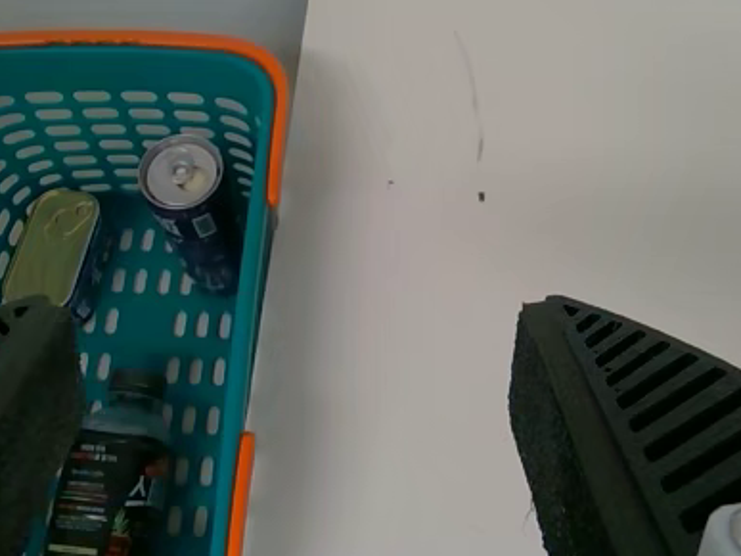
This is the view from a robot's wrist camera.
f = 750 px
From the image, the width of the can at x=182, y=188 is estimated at 4.6 cm.
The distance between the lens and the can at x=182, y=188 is 47.0 cm.
